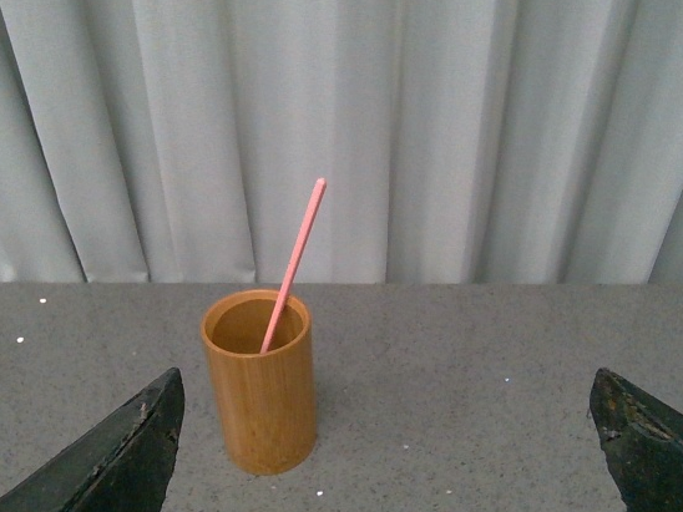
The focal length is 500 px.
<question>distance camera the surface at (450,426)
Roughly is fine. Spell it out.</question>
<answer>Forty-four centimetres</answer>
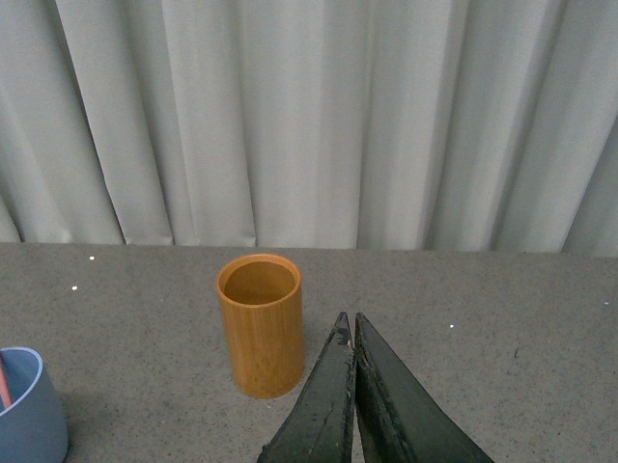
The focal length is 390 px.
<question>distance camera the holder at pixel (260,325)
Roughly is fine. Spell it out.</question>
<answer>Thirty-four centimetres</answer>
